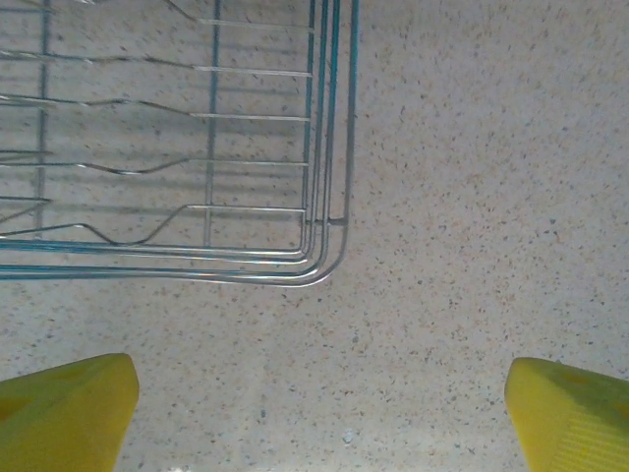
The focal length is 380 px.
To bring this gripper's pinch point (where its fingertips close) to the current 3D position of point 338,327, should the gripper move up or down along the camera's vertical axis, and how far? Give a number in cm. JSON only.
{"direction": "down", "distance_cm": 3.3}

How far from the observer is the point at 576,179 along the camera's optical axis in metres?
0.284

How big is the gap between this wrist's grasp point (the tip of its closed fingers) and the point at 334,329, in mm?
188

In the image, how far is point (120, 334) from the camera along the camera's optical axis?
272mm

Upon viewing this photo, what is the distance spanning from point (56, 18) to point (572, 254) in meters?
0.414

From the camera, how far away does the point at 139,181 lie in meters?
0.272

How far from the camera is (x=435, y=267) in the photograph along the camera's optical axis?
0.280 metres

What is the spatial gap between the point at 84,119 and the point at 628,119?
0.402 m

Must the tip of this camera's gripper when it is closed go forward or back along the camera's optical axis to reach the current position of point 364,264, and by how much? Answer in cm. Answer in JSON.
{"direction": "forward", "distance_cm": 18.5}

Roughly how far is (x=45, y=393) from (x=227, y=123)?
0.232 m

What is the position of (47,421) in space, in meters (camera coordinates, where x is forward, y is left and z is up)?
(0.065, 0.046, -0.032)

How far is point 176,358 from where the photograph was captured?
273 mm

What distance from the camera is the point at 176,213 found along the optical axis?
27.3 centimetres

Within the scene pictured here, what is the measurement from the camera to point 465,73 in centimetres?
28.1

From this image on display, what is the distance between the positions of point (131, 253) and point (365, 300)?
0.562ft

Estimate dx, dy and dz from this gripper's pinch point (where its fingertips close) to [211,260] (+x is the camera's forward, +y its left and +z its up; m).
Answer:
(0.181, 0.075, 0.017)

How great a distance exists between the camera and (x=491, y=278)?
282 mm

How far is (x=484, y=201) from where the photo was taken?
0.281 metres

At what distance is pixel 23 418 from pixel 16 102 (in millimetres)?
291

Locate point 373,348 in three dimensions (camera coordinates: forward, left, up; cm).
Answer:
(27.8, -4.3, -8.2)

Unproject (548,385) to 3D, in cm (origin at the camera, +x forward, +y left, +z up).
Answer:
(7.7, -4.8, -3.1)

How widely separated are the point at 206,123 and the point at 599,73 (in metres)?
0.294
